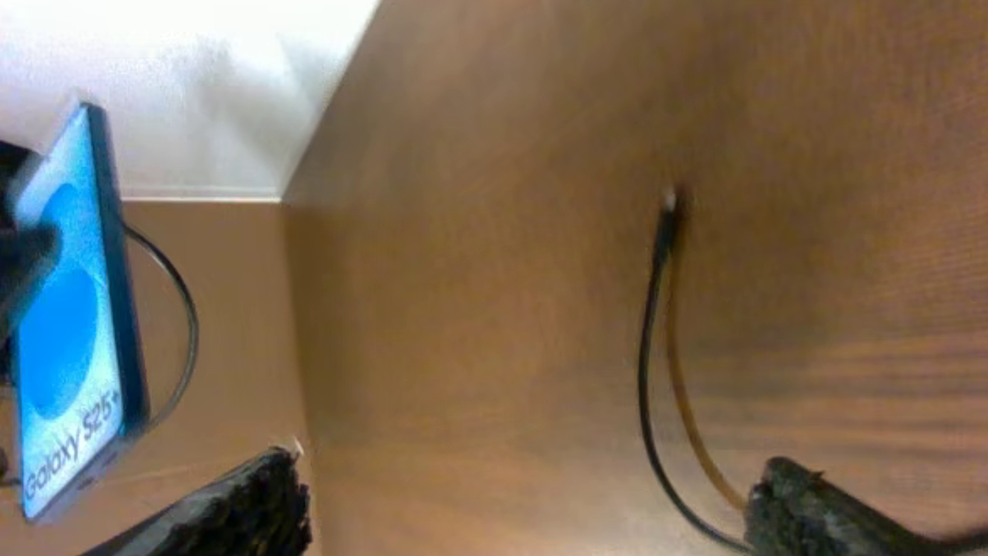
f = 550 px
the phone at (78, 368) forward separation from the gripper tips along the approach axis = 8.3cm
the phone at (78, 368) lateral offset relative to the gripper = Left by 15.6cm
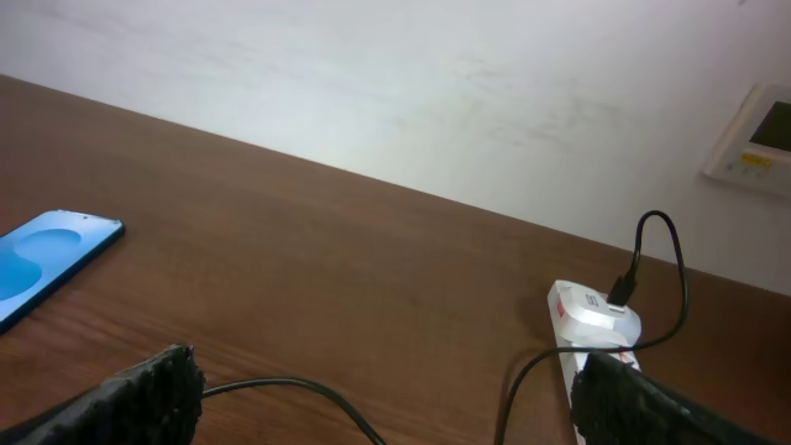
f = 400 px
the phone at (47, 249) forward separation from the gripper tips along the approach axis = 22.2cm
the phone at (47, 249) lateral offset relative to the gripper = Left by 29.3cm
